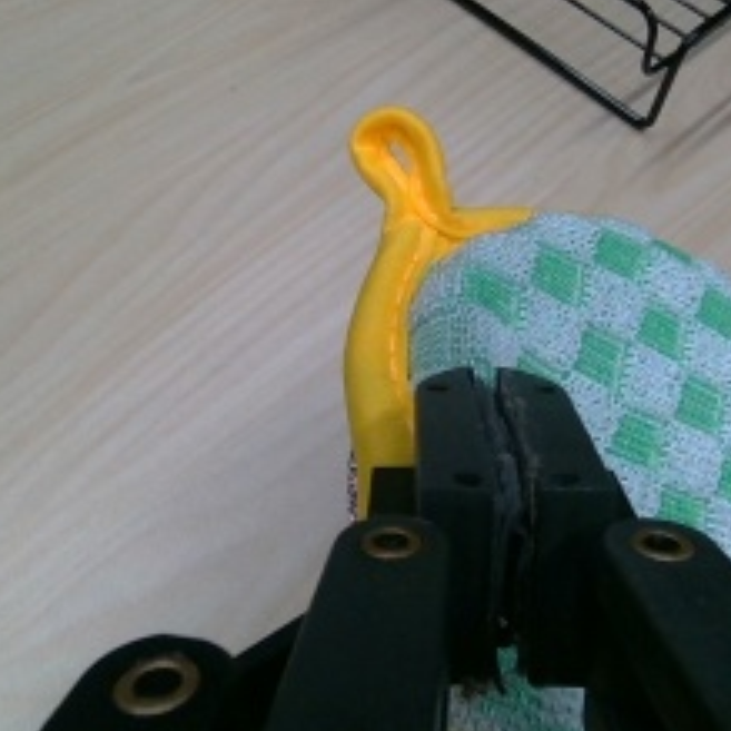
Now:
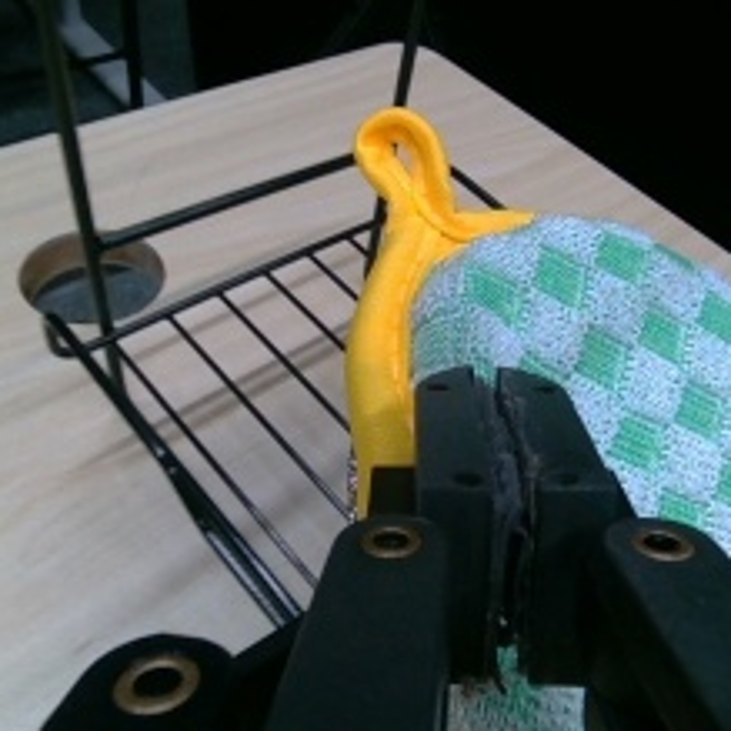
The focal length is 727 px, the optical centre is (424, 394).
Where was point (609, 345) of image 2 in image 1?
moved
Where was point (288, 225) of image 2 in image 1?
out of view
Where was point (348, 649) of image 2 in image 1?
on the gripper
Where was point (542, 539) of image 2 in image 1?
on the gripper
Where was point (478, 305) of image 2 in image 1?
moved
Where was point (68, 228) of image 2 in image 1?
out of view
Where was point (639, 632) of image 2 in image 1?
on the gripper
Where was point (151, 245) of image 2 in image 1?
out of view
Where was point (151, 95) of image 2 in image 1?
out of view
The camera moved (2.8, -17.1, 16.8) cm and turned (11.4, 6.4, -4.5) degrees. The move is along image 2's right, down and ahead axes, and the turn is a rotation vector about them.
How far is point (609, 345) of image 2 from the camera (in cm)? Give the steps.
Same point in image 1: it moved, so can't triangulate
Estimated depth ≈ 14.5 cm
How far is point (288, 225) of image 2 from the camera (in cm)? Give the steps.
Same point in image 1: out of view, so can't triangulate
Estimated depth ≈ 30.1 cm
